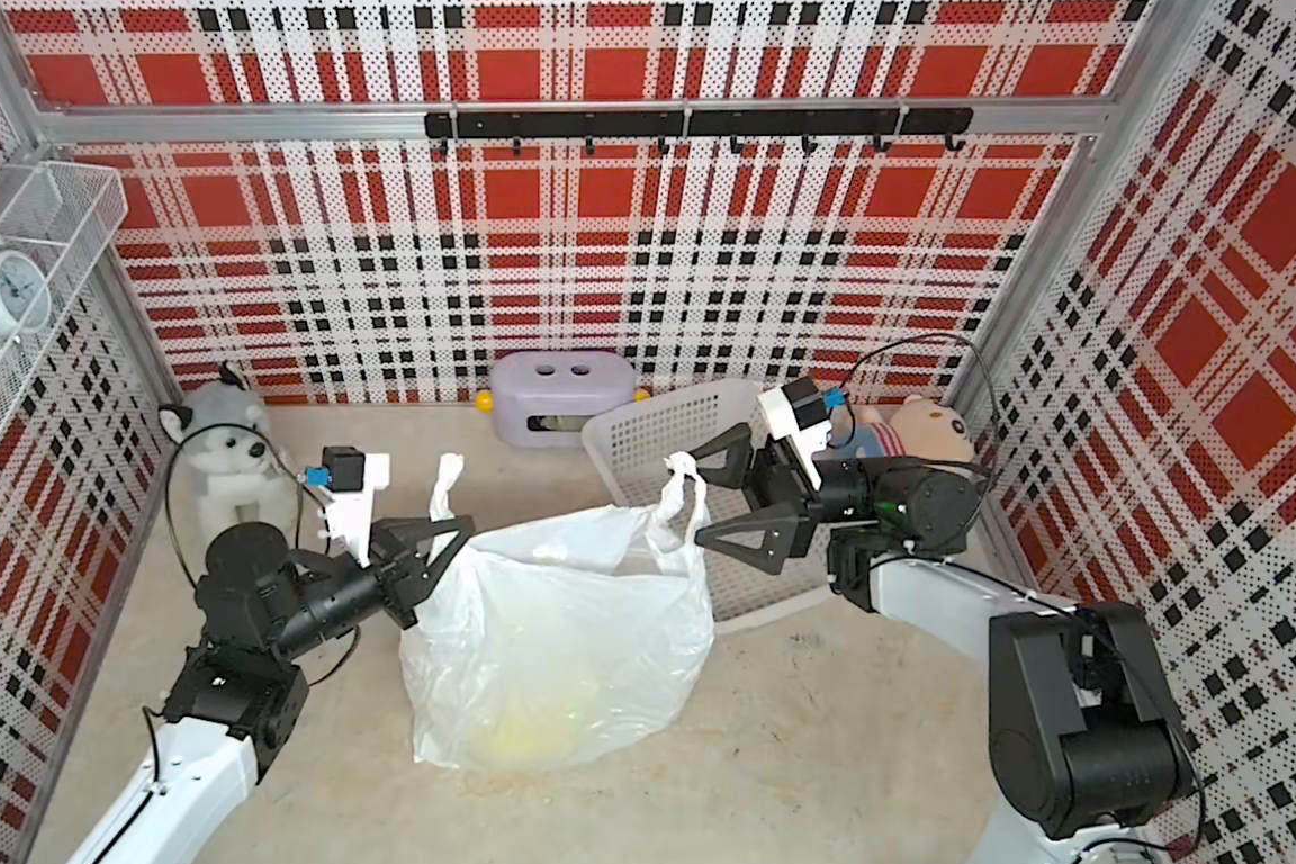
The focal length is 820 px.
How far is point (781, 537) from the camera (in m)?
0.68
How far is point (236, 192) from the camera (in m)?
1.00
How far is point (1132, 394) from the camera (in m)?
0.92
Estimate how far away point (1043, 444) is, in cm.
108.6
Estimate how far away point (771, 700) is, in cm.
96.1
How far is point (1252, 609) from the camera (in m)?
0.77
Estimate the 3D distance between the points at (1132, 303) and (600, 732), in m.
0.76
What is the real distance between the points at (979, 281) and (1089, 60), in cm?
28.6
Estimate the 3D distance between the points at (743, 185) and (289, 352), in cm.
66.9
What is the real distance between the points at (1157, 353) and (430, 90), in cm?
83.9
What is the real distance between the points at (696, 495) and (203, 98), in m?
0.69
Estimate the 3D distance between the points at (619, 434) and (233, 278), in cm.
55.6
